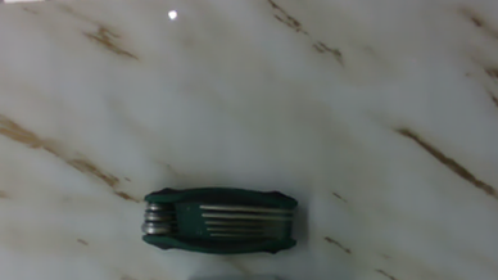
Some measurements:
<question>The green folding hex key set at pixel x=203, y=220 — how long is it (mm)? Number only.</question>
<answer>107</answer>
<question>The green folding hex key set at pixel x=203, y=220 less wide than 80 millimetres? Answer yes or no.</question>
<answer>Yes.</answer>
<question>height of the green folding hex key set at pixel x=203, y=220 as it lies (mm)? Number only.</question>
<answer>20</answer>
